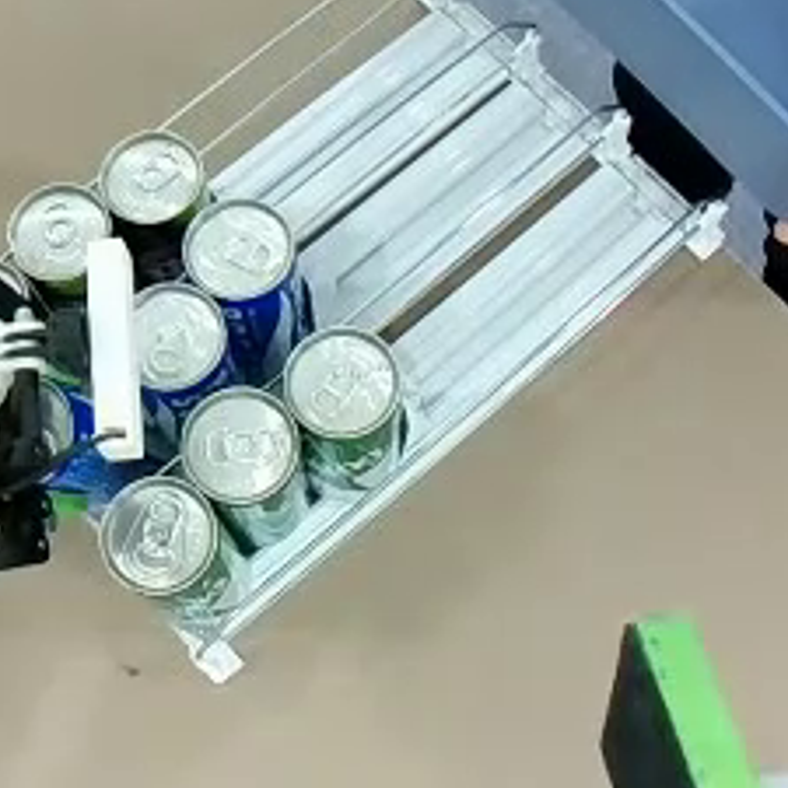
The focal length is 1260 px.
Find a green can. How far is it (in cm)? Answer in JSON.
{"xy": [166, 548], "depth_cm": 53.0}
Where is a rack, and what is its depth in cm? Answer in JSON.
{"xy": [478, 215], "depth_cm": 71.9}
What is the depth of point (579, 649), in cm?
62.8
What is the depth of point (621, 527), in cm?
65.0
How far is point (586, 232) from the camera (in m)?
0.71
